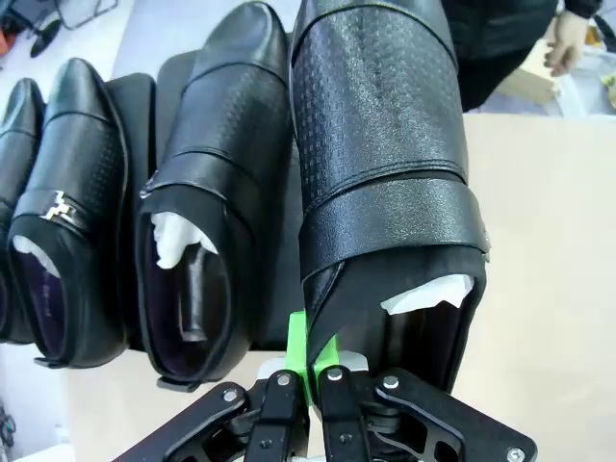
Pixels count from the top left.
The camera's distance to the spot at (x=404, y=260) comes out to 10.2 cm.
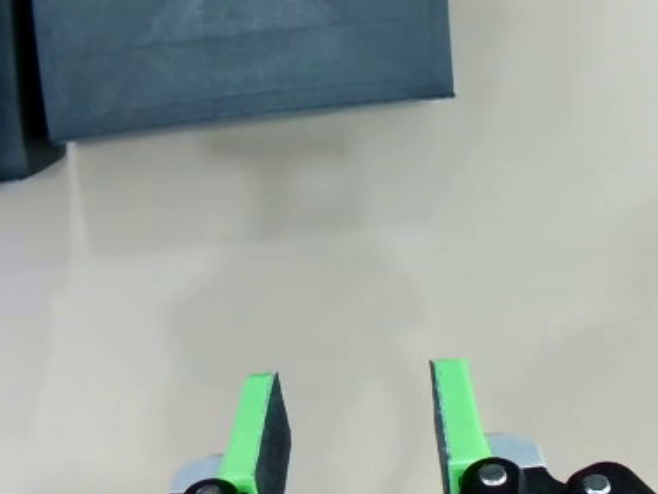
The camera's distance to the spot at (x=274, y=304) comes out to 38.4 cm.
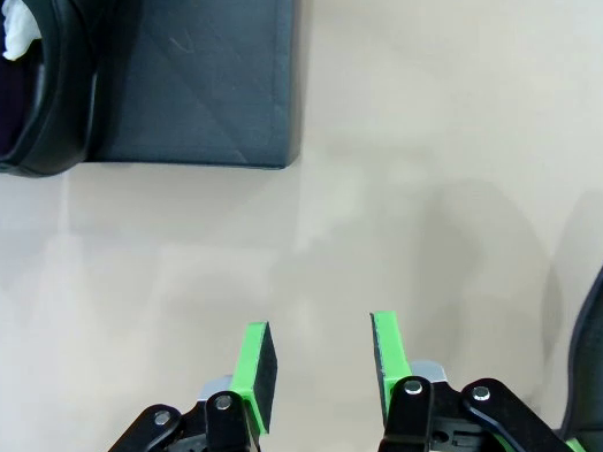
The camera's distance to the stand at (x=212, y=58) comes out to 25.8 cm.
